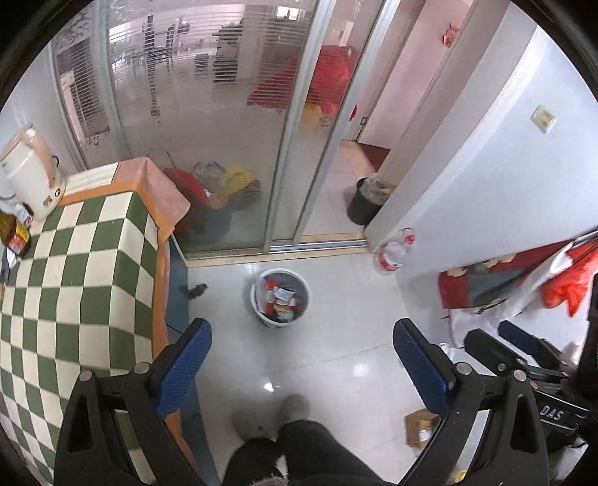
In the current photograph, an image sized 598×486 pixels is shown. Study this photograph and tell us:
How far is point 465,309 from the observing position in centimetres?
82.2

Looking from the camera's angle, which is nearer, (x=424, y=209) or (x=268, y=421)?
(x=268, y=421)

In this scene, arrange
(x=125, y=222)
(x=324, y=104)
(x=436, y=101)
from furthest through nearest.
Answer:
1. (x=436, y=101)
2. (x=324, y=104)
3. (x=125, y=222)

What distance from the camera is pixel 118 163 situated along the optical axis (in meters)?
0.426

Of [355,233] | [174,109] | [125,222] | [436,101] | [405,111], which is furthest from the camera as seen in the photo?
[405,111]

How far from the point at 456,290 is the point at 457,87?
3.151ft

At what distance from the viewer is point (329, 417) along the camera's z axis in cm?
90.7

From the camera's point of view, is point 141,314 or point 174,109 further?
point 174,109

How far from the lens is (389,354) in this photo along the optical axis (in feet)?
3.708

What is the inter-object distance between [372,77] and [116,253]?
2.125 meters

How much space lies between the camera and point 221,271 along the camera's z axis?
3.794 ft

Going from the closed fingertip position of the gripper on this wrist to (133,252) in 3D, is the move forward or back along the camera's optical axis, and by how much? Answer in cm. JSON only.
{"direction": "forward", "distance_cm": 27.4}

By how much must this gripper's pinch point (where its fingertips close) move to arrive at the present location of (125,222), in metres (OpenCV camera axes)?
(-0.378, -0.099, 0.250)

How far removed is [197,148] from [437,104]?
3.720ft

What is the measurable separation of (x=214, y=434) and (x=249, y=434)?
0.167 meters

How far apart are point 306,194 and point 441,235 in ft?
2.329

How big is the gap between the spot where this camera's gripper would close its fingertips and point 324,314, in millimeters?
1089

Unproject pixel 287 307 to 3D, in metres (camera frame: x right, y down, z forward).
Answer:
(-0.057, 0.230, 0.947)

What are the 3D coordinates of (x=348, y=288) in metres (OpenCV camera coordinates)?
(0.267, 0.207, 1.278)

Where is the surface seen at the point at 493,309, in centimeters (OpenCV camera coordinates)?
(85.8, 25.6, 73.2)

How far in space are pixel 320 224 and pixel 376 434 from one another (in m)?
1.312

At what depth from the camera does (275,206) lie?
2.997 feet

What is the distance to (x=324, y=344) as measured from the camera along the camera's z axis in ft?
3.590

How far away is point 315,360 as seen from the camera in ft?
3.426

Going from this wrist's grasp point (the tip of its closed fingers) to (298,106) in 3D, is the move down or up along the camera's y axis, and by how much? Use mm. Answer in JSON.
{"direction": "up", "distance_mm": 430}

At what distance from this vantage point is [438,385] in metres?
0.064

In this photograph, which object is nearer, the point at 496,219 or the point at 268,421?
the point at 496,219
